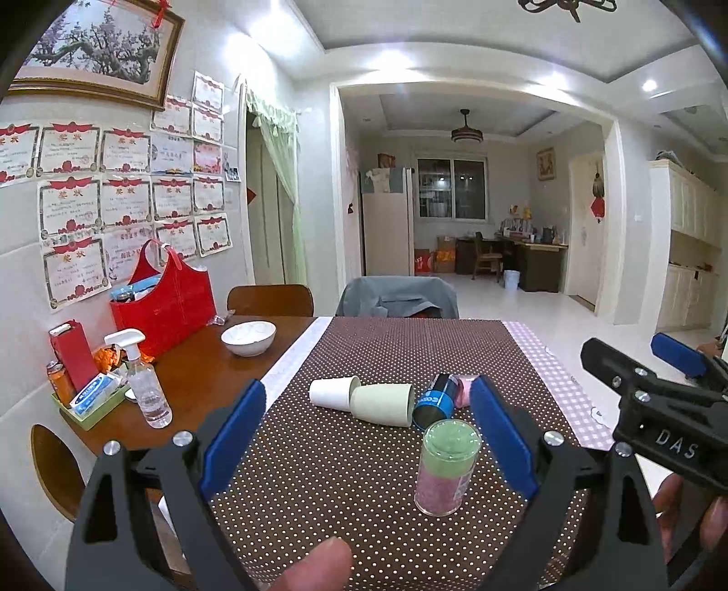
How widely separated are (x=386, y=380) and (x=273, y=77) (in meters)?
2.373

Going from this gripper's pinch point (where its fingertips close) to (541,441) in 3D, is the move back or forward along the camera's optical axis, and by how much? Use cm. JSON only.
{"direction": "back", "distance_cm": 6.4}

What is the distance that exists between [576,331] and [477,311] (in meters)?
1.152

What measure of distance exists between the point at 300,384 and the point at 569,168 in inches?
170.65

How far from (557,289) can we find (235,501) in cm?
442.9

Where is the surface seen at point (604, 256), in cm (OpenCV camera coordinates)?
(278.8, -57.0, 236.3)

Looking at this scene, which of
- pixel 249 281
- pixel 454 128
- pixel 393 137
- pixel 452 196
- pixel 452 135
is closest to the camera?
pixel 249 281

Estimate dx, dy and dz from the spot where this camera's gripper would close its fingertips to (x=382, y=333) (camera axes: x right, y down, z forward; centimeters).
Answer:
(4.9, 5.1, 72.2)

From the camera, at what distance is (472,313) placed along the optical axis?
2884 mm

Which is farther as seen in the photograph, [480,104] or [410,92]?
[480,104]

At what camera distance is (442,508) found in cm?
27.5

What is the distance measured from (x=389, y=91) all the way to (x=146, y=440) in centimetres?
301.3

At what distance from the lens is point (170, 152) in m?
0.865

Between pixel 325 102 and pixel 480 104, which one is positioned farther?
pixel 480 104

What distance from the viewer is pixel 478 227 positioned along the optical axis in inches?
188.45

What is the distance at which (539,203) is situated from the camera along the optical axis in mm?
3961

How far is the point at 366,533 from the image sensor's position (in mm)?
263

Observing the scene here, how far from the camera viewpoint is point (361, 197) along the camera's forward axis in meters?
3.831

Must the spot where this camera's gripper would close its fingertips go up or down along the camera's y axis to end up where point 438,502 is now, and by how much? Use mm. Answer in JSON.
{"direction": "down", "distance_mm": 206}

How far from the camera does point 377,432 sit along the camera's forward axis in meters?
0.454

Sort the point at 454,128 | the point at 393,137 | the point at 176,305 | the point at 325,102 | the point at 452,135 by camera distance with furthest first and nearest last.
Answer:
the point at 393,137, the point at 454,128, the point at 452,135, the point at 325,102, the point at 176,305

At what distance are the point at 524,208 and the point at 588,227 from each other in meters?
1.690

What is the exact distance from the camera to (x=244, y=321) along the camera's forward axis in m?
0.999

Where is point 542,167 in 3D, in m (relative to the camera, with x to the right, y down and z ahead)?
(2.985, -2.333, 3.655)

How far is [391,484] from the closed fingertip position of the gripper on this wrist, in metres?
0.310

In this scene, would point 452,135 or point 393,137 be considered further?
point 393,137

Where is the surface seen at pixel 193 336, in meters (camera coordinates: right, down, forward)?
(-0.617, 0.113, 0.859)
